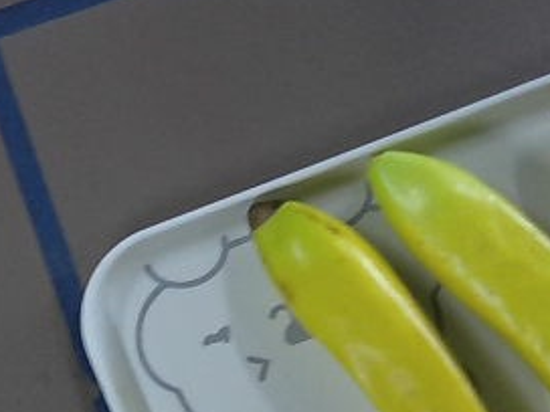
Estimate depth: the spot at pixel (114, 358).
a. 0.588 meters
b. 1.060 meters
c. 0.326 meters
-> c.
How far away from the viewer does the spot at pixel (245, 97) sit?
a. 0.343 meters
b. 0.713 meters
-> a.
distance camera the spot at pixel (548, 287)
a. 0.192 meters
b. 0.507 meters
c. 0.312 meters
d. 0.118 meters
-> c.
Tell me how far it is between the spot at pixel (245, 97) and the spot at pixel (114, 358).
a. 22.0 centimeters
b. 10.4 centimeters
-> b.
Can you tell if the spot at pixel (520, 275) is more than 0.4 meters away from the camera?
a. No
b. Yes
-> a.
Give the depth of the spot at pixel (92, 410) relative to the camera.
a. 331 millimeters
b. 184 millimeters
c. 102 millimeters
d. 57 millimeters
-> a.
